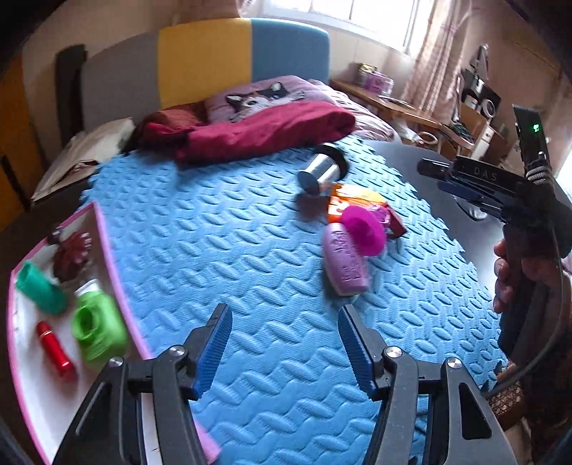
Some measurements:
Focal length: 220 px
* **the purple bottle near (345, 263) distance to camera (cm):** 18
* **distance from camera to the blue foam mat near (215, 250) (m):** 0.21
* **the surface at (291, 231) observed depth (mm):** 236
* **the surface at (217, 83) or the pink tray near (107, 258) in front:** pink tray near (107, 258)
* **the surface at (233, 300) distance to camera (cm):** 18
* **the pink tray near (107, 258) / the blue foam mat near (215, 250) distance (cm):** 11
